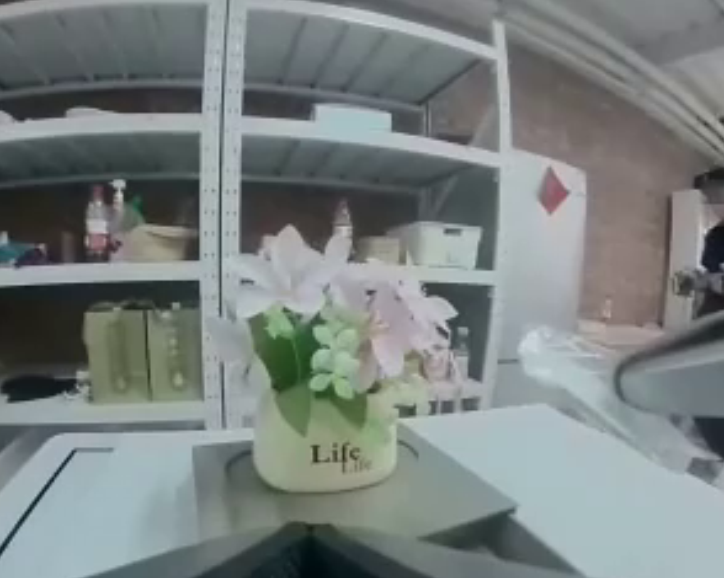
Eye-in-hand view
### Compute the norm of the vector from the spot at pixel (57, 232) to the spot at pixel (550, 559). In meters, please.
1.85

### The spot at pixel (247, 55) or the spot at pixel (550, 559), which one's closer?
spot at pixel (550, 559)

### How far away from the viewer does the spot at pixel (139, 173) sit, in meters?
1.39

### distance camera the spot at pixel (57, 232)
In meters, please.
1.29

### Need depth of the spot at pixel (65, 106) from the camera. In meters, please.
1.28

